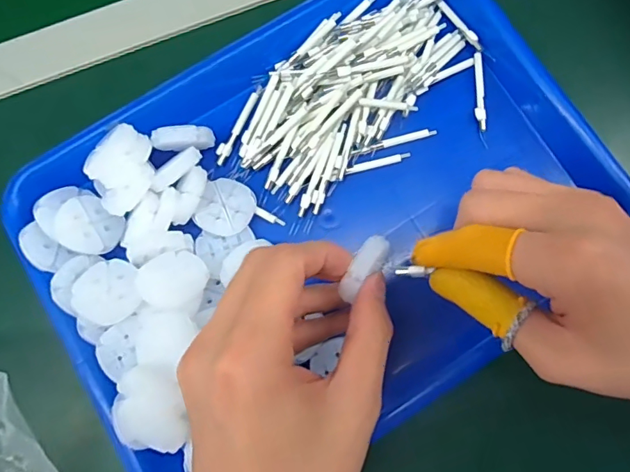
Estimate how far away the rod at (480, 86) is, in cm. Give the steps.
Edge pixels: (478, 50), (480, 130)
True span ~ 5.3 cm
Span in pixels = sqrt((480 - 478)**2 + (130 - 50)**2) = 80 px
Focal length ~ 470 px
Distance = focal length * true span / span in pixels = 470 * 5.3 / 80 = 31.1 cm
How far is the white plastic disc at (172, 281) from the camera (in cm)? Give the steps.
Edge pixels: (135, 281), (208, 280)
True span ~ 4.0 cm
Span in pixels = sqrt((208 - 135)**2 + (281 - 280)**2) = 73 px
Distance = focal length * true span / span in pixels = 470 * 4.0 / 73 = 25.8 cm
